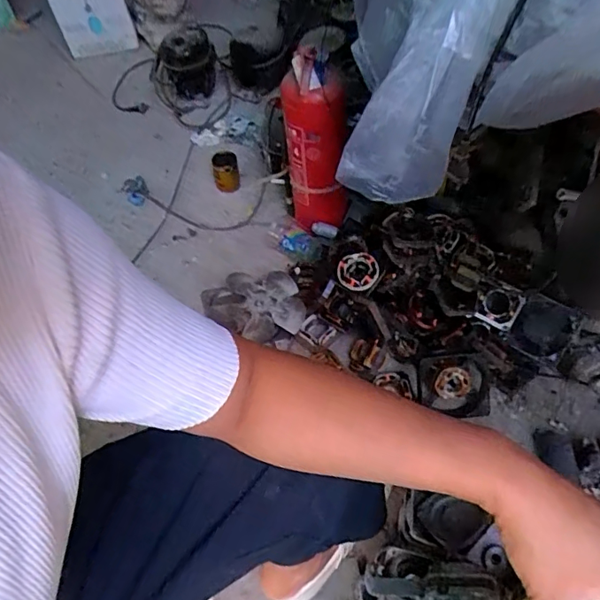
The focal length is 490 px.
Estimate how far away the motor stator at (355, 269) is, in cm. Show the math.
Edge pixels: (336, 272), (379, 272)
Actual size ~ 8.5 cm
Apparent size = 379 - 336 = 43 px
Depth = focal length * actual size / apparent size = 490 * 8.5 / 43 = 96.9 cm
